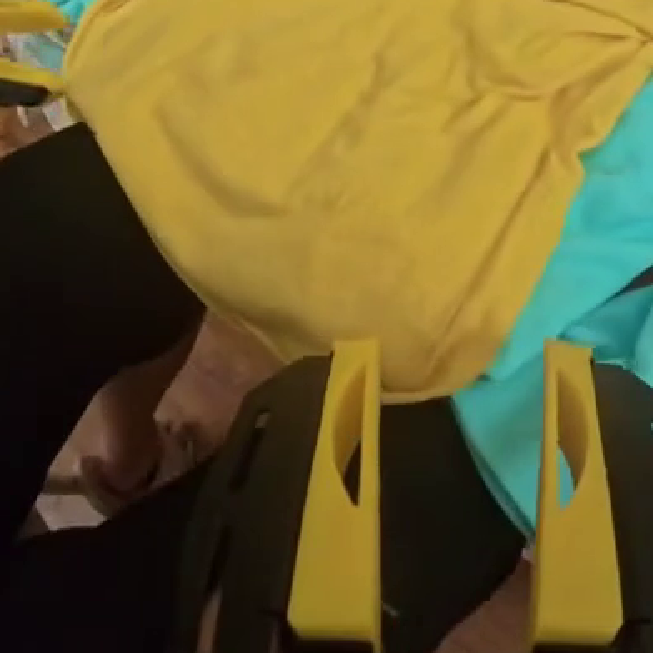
nearer the camera? the surface at (448, 378) or the surface at (332, 535) Answer: surface at (332, 535)
How far is the surface at (583, 310) from me, looking through this camera? Use centimetres. Digits only. Answer: 21.1
Between the surface at (448, 378) and the surface at (214, 272), how far is it? Use centimetres. Digits only. Answer: 11.6
The surface at (85, 595) is how far from the camera? Use centimetres. Digits only. Answer: 15.9
